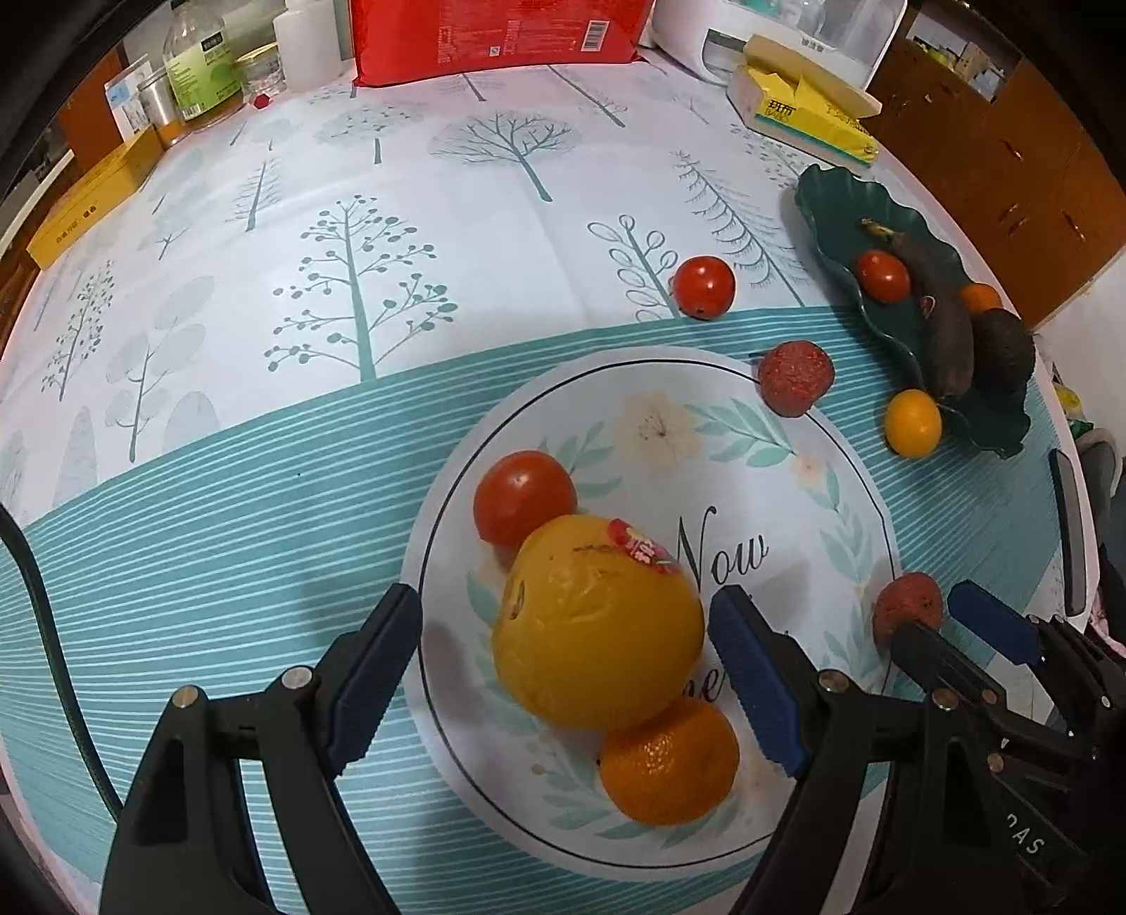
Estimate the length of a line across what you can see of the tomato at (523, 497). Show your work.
Actual span ~ 3.0 cm
Opposite edges: (479, 537), (561, 464)
Apparent span = sqrt((561 - 479)**2 + (537 - 464)**2) = 110 px
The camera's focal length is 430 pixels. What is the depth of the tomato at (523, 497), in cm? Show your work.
Depth = focal length * actual span / apparent span = 430 * 3.0 / 110 = 11.7 cm
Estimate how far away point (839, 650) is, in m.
0.13
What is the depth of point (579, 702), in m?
0.08
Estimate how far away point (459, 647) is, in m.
0.12
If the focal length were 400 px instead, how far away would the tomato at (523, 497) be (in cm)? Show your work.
Depth = focal length * actual span / apparent span = 400 * 3.0 / 110 = 10.9 cm
